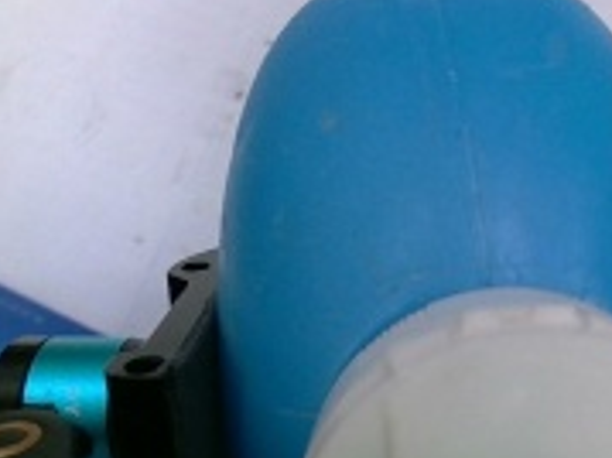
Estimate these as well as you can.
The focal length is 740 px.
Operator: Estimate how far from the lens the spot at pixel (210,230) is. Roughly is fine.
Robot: About 406 mm.
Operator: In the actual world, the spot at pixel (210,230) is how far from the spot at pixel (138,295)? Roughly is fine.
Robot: About 53 mm.
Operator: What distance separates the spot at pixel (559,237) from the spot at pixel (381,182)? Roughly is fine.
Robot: About 20 mm.
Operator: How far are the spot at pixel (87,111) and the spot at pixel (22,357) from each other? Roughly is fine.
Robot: About 339 mm.
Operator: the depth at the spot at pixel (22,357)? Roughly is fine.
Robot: About 90 mm.
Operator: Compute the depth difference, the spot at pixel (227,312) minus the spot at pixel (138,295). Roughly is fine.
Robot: About -319 mm.
